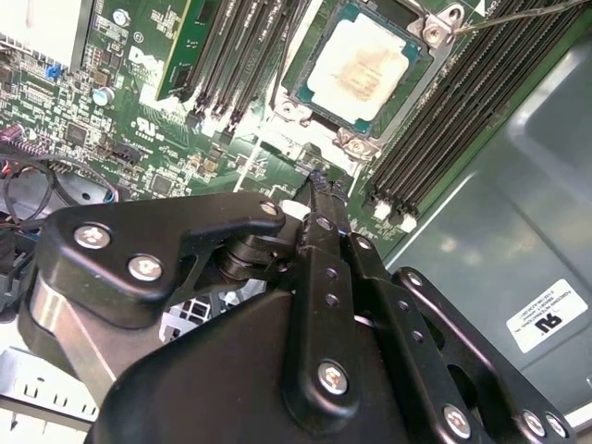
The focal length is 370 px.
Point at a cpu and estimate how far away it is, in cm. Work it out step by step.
Position in the image: (363, 72)
Edge pixels: (323, 49), (393, 91)
Apparent size = sqrt((393 - 323)^2 + (91 - 49)^2) = 82 px
Real size ≈ 4.3 cm
Depth = focal length * real size / apparent size = 370 * 4.3 / 82 = 19.4 cm
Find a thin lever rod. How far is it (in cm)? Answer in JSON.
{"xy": [517, 14], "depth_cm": 17.1}
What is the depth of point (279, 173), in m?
0.235
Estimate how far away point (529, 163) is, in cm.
18.4
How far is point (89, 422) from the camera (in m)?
0.256
